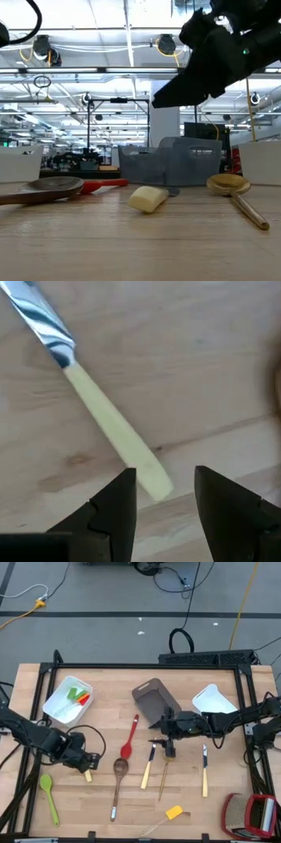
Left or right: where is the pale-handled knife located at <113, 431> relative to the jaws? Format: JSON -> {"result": "left"}
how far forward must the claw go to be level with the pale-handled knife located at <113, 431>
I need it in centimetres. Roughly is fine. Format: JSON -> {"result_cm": 6}
